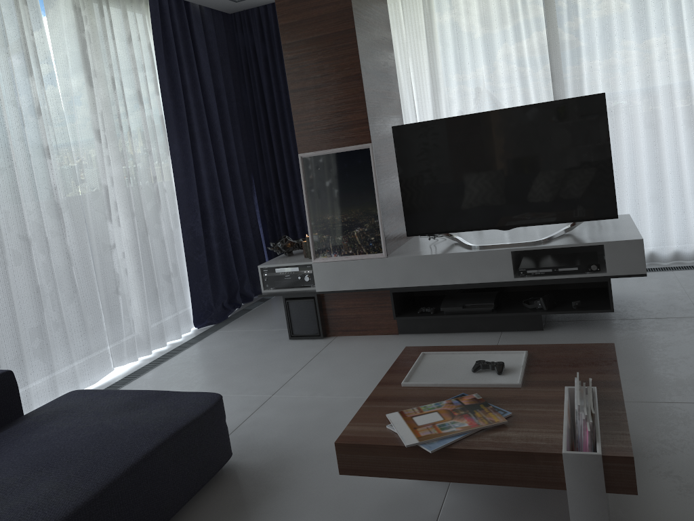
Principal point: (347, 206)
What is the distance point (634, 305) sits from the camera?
3.64 metres

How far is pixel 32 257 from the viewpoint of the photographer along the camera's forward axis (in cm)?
325

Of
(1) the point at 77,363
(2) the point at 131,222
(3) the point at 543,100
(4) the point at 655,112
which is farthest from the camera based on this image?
(3) the point at 543,100

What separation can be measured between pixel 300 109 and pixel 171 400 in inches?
78.4

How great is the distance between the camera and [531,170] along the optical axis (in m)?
3.47

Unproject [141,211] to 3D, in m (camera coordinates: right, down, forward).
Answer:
(-1.42, 0.03, 4.14)

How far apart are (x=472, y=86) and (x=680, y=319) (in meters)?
2.39

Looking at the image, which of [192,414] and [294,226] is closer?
[192,414]

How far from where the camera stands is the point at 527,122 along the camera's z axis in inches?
136

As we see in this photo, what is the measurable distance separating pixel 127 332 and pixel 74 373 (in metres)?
0.50

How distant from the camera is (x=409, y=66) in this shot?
500 cm

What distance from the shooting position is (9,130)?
10.5ft

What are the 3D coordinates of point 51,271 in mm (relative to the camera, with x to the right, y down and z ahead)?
(-1676, 362, 3392)

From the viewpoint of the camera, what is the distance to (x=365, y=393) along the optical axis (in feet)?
9.61

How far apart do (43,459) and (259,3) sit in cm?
414

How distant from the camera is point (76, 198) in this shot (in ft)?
11.9

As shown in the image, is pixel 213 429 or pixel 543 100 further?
pixel 543 100

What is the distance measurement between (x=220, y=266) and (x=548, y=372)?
3428mm

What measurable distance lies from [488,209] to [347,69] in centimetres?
120

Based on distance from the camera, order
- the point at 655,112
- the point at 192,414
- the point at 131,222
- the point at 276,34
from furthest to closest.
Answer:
the point at 276,34
the point at 655,112
the point at 131,222
the point at 192,414

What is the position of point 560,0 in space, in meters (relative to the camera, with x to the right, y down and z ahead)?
(1.61, -1.56, 4.52)

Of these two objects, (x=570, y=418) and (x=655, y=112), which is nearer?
(x=570, y=418)

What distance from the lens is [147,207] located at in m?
4.25
